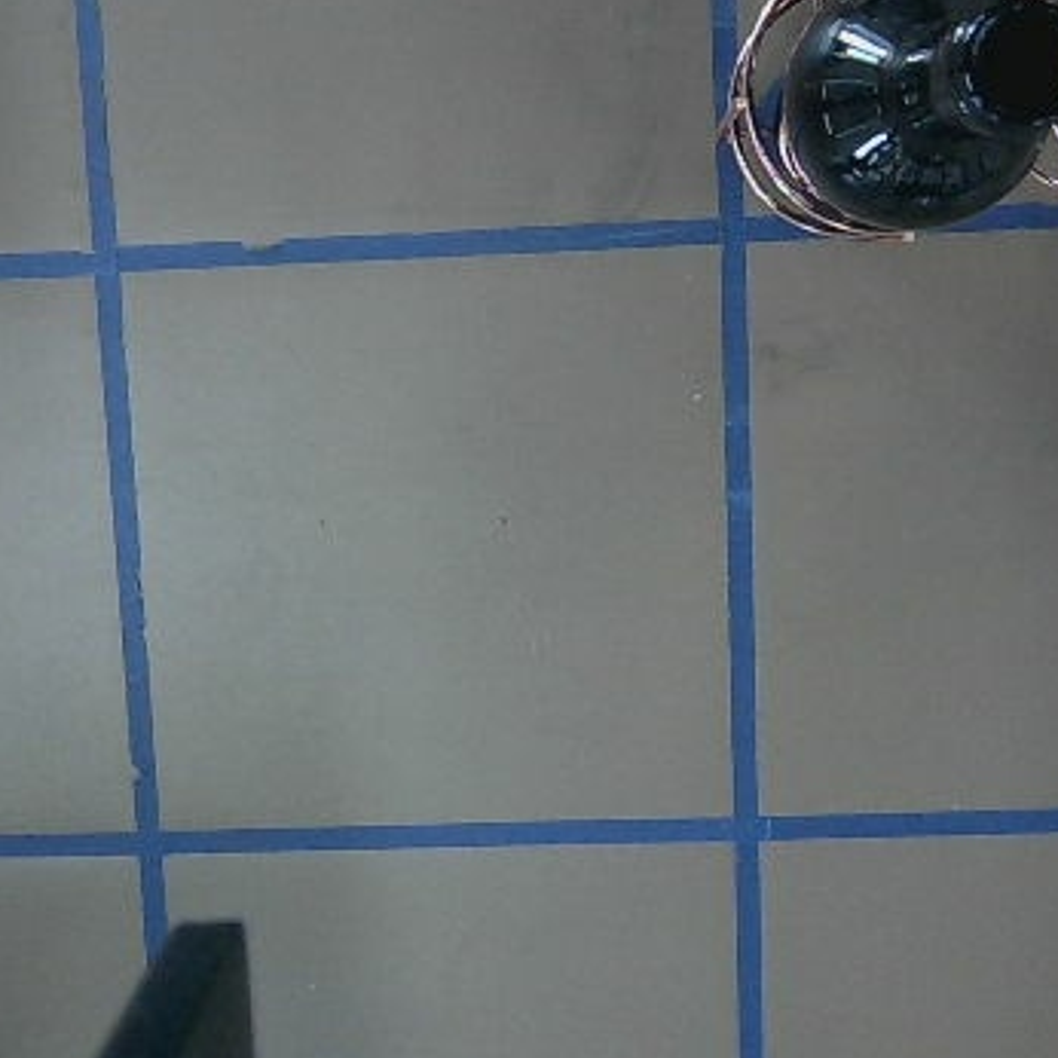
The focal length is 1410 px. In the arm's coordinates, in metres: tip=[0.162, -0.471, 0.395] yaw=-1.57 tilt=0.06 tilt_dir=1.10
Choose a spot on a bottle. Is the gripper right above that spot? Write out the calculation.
Bottle: pixel (915, 102)
Spot straight below the gripper: (659, 504)
Error right in the image ≈ 0.065 m
Error up in the image ≈ 0.126 m
Image right, in the arm's axes = (cos(yaw), sin(yaw)) = (cos(-1.57), sin(-1.57)) = (0.001, -1.000)
Image up, in the arm's axes = (-sin(yaw), cos(yaw)) = (1.000, 0.001)
Move = error right · image right + error up · image up = 0.065 · (0.001, -1.000) + 0.126 · (1.000, 0.001) = (0.126, -0.065) m
Goal = tip + move = (0.162, -0.471) + (0.126, -0.065) = (0.288, -0.536) m
Distance to move = √(0.126² + (-0.065)²) = 0.142 m
Lined up (within 0.02 m)? 0.142 ≥ 0.02, so no
